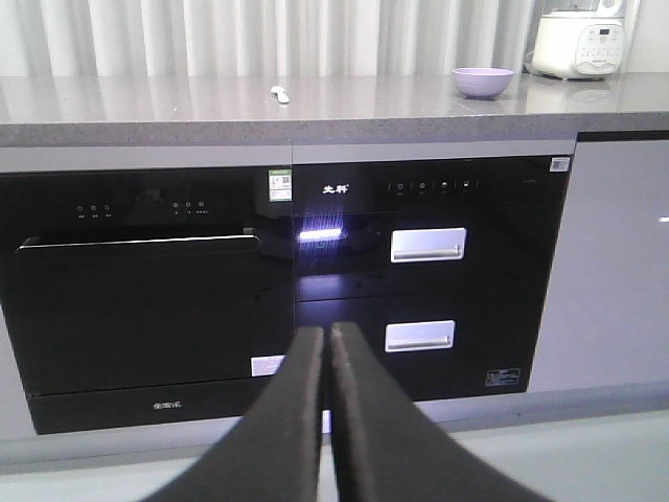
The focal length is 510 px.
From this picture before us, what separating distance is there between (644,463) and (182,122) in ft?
4.34

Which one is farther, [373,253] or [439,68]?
[439,68]

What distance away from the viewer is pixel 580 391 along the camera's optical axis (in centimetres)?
138.5

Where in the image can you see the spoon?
(279, 94)

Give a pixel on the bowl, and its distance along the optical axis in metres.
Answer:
(483, 83), 1.149 metres

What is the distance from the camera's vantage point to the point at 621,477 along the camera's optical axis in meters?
1.24

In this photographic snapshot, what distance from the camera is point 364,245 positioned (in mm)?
1069

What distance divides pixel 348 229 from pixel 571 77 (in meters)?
0.84

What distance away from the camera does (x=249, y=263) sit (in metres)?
1.04

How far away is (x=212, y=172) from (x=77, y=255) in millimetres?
320

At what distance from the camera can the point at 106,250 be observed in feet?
3.27

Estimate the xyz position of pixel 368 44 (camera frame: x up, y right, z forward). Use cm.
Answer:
(53.5, 13.0, 150.3)

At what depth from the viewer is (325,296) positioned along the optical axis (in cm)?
111.1

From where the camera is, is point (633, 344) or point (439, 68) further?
point (439, 68)

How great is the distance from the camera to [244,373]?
1168mm

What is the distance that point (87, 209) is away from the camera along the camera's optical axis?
95.8 centimetres

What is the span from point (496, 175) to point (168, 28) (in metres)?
0.97

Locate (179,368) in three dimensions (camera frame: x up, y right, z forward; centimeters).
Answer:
(-30.3, -31.5, 114.1)

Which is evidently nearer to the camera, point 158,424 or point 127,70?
point 158,424
